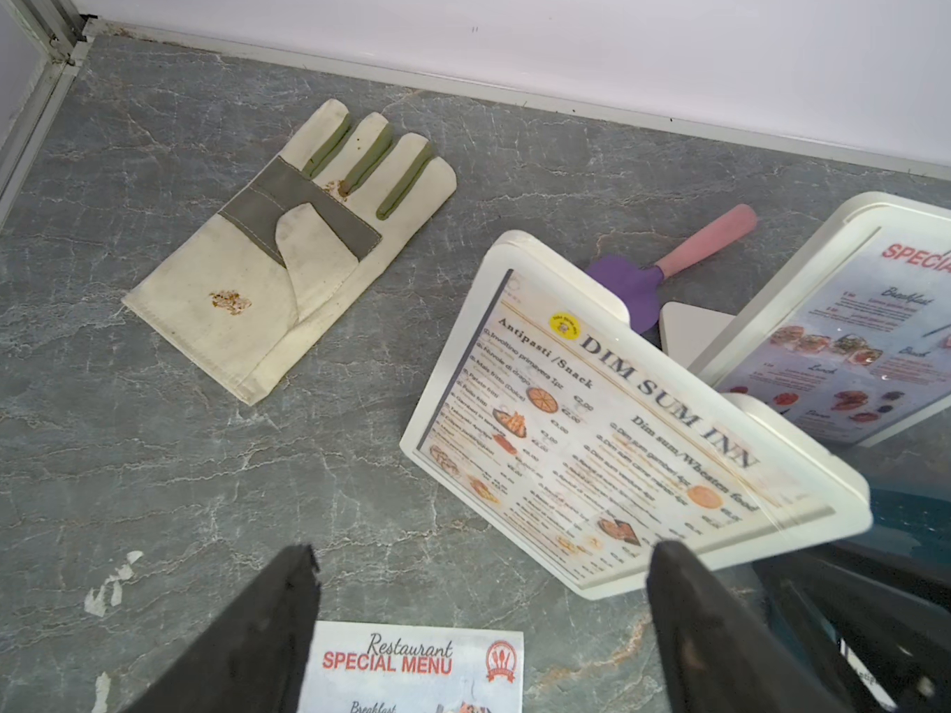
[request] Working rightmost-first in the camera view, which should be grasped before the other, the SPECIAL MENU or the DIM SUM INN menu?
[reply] the SPECIAL MENU
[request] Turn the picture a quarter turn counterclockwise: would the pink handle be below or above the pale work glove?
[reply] above
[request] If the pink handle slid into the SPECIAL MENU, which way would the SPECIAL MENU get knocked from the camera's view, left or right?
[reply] right
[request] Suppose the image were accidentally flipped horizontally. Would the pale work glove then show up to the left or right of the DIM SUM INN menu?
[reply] right
